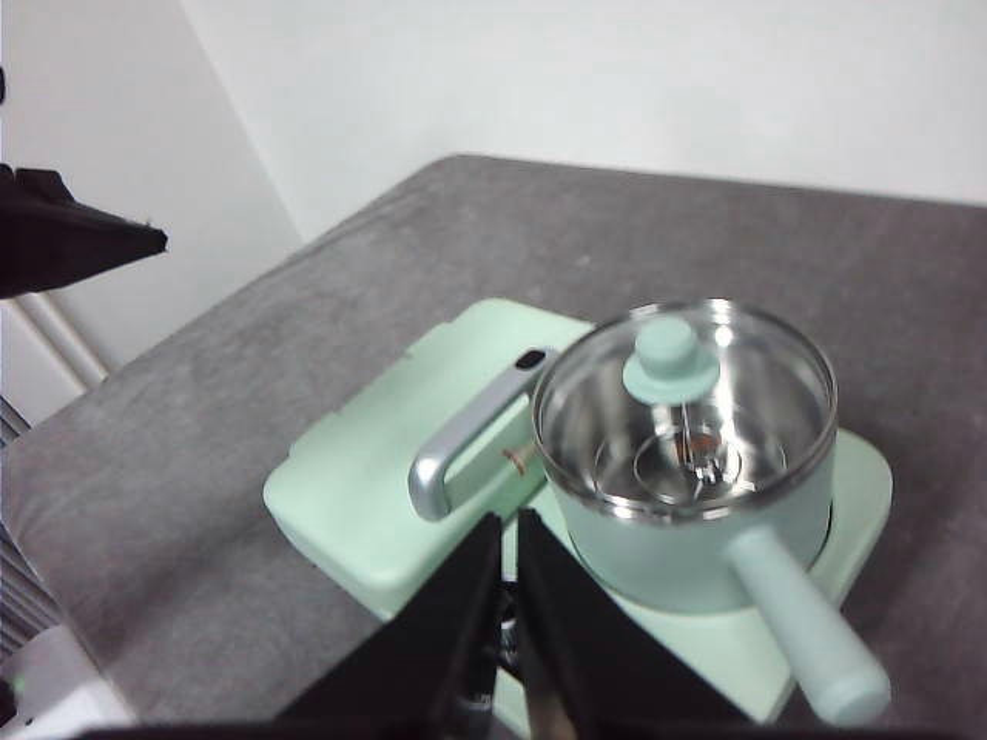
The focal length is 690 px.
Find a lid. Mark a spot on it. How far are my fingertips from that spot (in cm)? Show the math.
Where the fingertips would meet: at (511, 534), depth ~ 12.3 cm
Lid: at (687, 409), depth ~ 36.5 cm
Ahead = object depth - fingertip depth = 36.5 - 12.3 = 24.2 cm
Right of the fingertips ~ 9.4 cm
Down from the fingertips ~ -0.8 cm
Distance = sqrt(ahead**2 + right**2 + down**2) = sqrt(24.2**2 + 9.4**2 + (-0.8)**2) = 26.0 cm
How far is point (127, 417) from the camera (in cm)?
76.2
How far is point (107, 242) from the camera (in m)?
0.281
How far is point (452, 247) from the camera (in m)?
0.865
